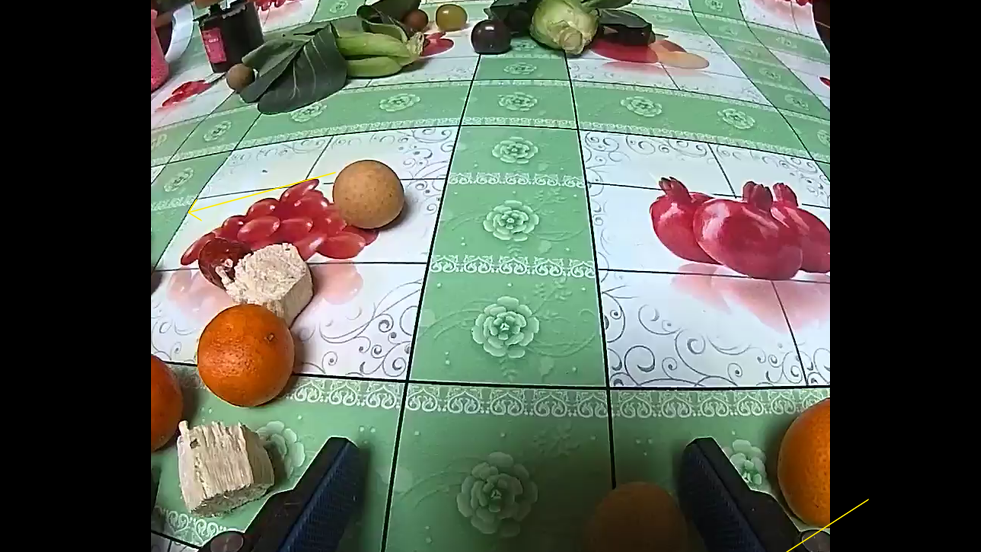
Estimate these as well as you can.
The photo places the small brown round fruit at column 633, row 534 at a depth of nine centimetres.
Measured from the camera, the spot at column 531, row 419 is twelve centimetres away.
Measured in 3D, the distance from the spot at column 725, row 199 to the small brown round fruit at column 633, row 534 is fifteen centimetres.
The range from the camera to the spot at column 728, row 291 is fifteen centimetres.
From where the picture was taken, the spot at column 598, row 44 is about thirty-two centimetres away.
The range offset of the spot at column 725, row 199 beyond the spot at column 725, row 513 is eleven centimetres.
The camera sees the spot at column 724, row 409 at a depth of twelve centimetres.
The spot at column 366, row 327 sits fifteen centimetres from the camera.
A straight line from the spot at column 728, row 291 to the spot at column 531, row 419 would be eight centimetres long.
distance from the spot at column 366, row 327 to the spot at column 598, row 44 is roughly twenty-eight centimetres
